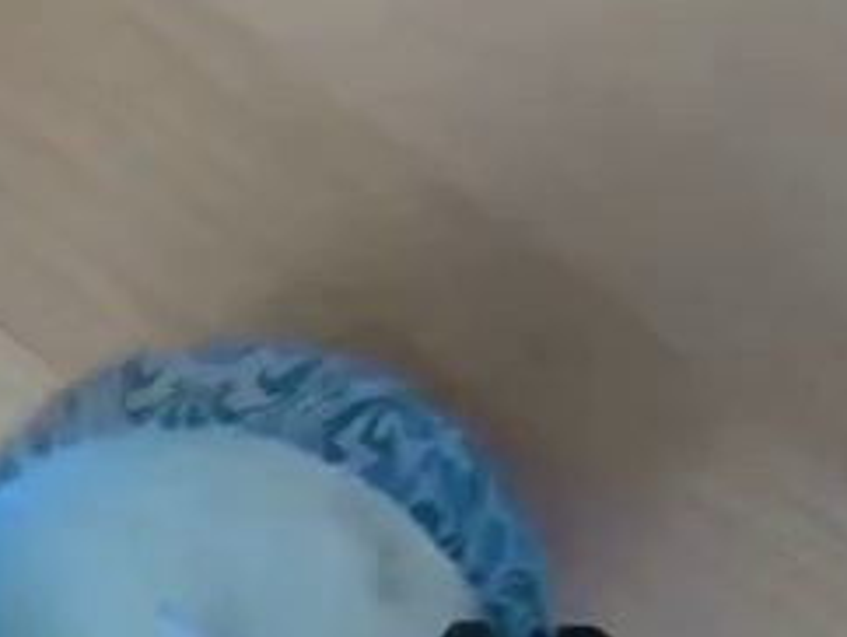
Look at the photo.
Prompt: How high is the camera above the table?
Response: 11.7 cm

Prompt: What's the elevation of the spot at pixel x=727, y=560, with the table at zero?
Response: 0.0 cm

